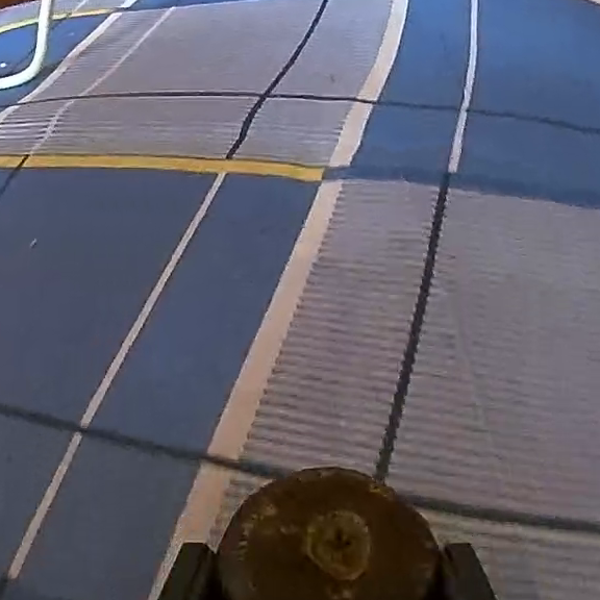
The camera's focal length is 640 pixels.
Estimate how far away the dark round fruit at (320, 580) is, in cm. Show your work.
Physical span: about 3.7 cm
Edges: (219, 579), (436, 583)
Span in the image = sqrt((436 - 219)^2 + (583 - 579)^2) = 217 px
Depth = focal length * physical span / span in the image = 640 * 3.7 / 217 = 10.9 cm
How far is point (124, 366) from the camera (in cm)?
17.0
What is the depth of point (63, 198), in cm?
21.9
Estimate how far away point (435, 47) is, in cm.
24.8
